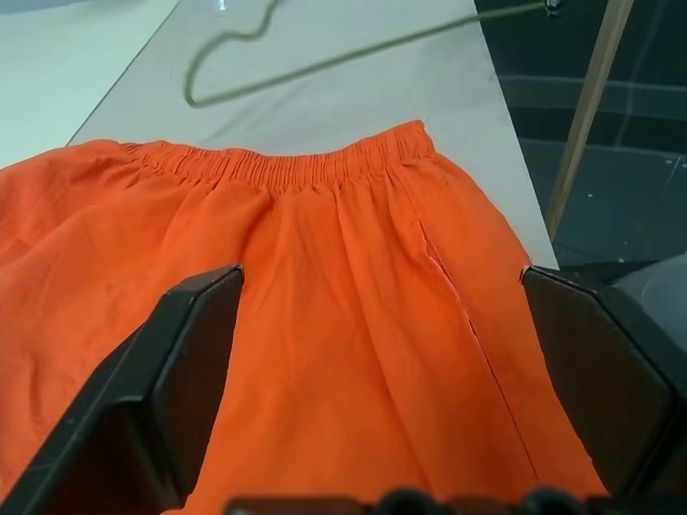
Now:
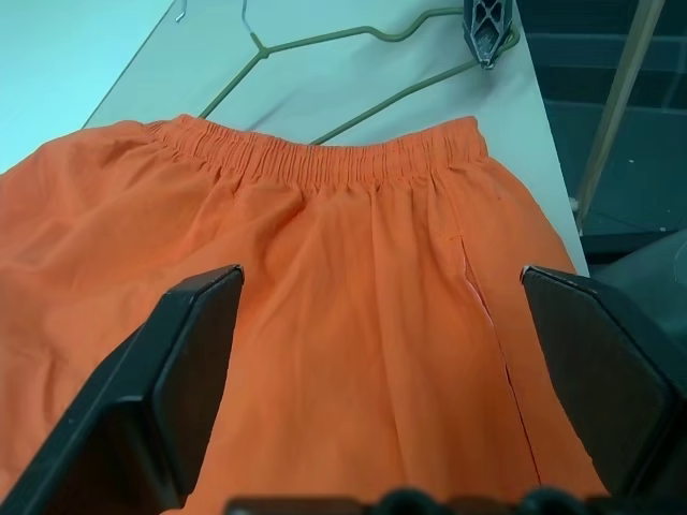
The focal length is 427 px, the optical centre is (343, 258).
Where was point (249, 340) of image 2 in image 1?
hidden
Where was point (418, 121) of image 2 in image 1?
hidden
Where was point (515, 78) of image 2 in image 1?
[478, 96]
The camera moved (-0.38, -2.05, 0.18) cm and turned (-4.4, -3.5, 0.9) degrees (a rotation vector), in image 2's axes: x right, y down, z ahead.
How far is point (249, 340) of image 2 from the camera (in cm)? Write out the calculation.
Same point in image 1: hidden, so can't triangulate
Depth by eye ≈ 20.4 cm
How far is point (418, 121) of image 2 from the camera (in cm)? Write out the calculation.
Same point in image 1: hidden, so can't triangulate
Depth by eye ≈ 30.1 cm
